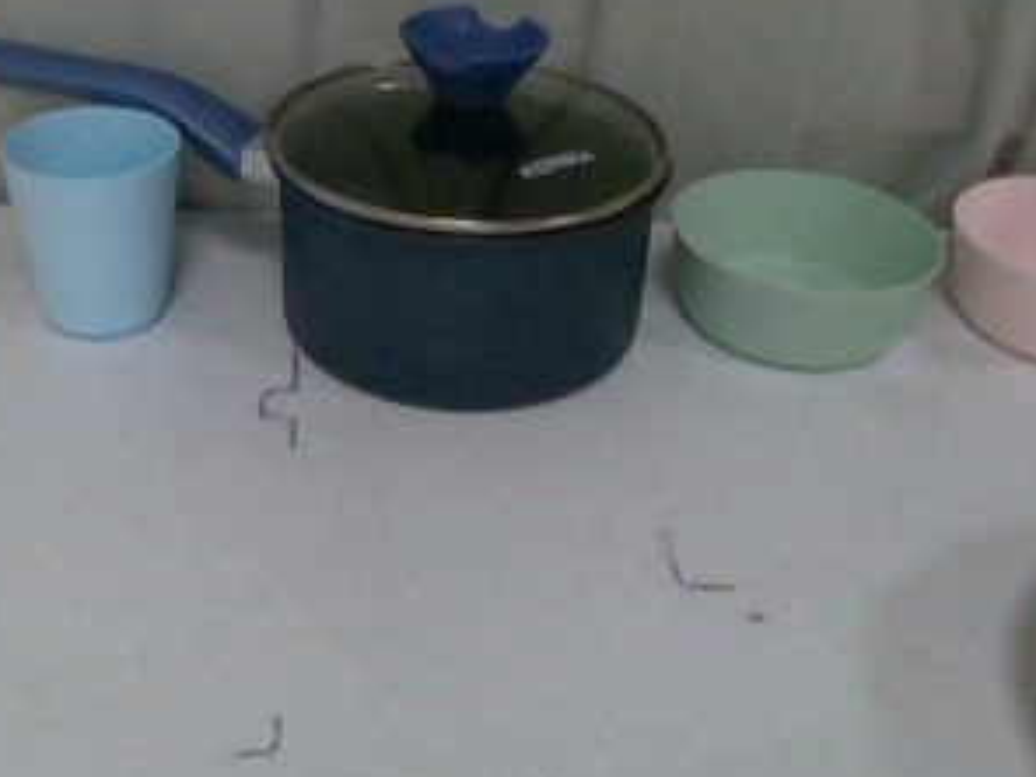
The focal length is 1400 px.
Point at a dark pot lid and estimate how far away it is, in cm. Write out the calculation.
Location: (565, 152)
Opposite edges: (267, 140), (665, 161)
Span in the image = √((665 - 267)² + (161 - 140)²) = 399 px
Actual span ≈ 16.5 cm
Distance = focal length · actual span / span in the image = 1400 · 16.5 / 399 = 57.9 cm
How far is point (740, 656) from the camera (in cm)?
46.6
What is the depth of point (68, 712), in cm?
44.1
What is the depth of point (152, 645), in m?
0.468
